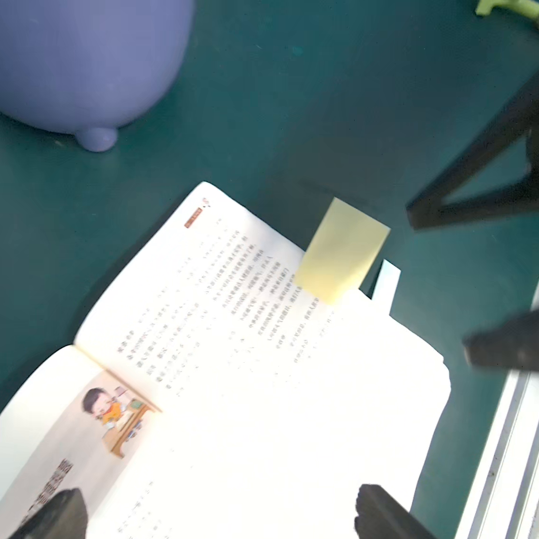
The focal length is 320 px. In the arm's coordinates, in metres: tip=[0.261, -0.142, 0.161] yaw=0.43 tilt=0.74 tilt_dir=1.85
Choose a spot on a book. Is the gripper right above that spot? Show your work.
Book: at (228, 400)
Going straight down, the gripper lands at: (198, 426)
Error right in the picture ≈ 0.023 m
Error up in the picture ≈ 0.016 m
Picture right, in the arm's axes = (cos(yaw), sin(yaw)) = (cos(0.43), sin(0.43)) = (0.909, 0.417)
Picture up, in the arm's axes = (-sin(yaw), cos(yaw)) = (-0.417, 0.909)
Move = error right · picture right + error up · picture up = 0.023 · (0.909, 0.417) + 0.016 · (-0.417, 0.909) = (0.014, 0.024) m
Goal = tip + move = (0.261, -0.142) + (0.014, 0.024) = (0.275, -0.118) m
Length of the move = √(0.014² + 0.024²) = 0.028 m
Lined up (within 0.02 m)? 0.028 ≥ 0.02, so no
